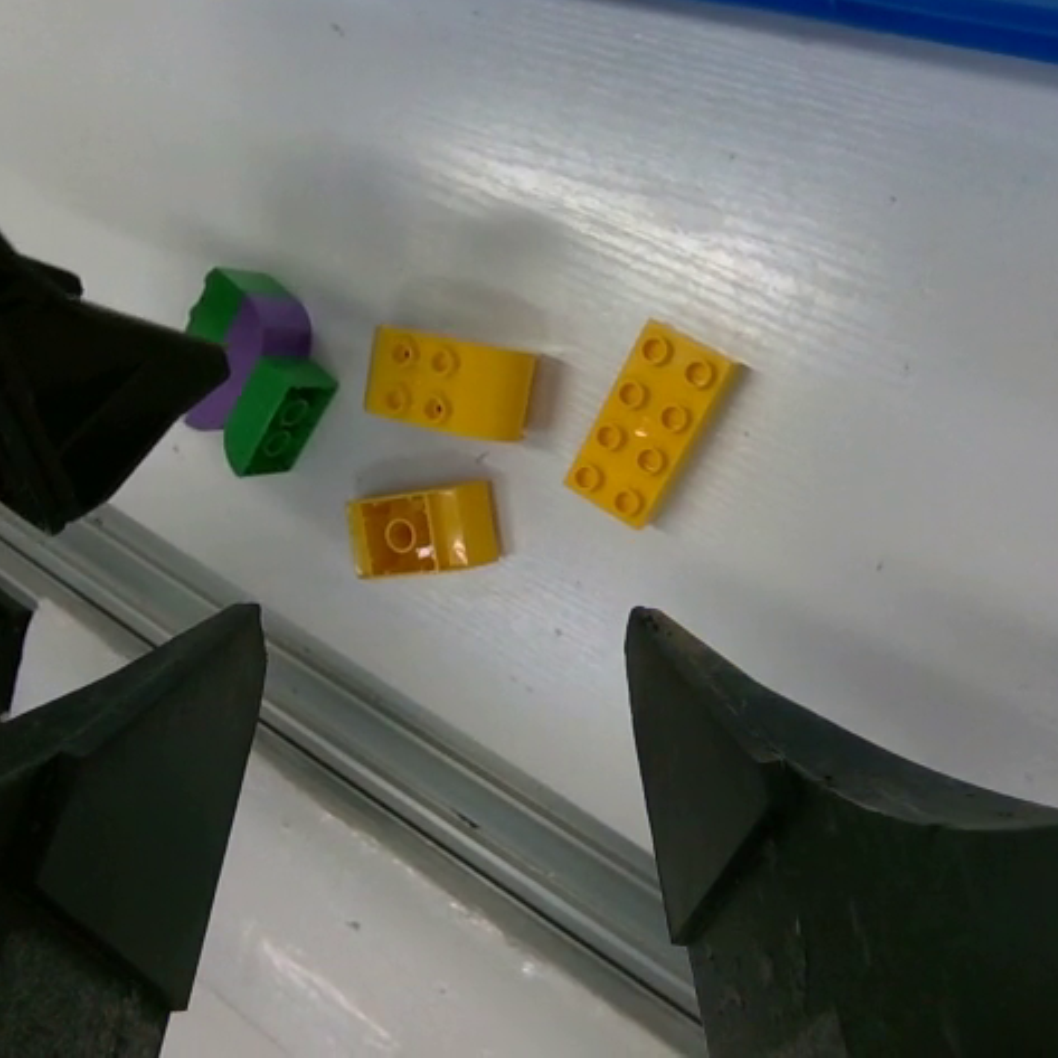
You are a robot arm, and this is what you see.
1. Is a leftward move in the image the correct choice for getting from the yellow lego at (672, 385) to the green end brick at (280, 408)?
Yes.
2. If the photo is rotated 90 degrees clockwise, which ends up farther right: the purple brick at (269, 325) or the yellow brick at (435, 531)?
The purple brick.
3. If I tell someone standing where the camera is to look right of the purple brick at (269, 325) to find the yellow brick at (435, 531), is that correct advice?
Yes.
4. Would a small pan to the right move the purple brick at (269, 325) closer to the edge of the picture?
Yes.
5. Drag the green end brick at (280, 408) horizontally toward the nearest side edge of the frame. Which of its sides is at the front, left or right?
Left.
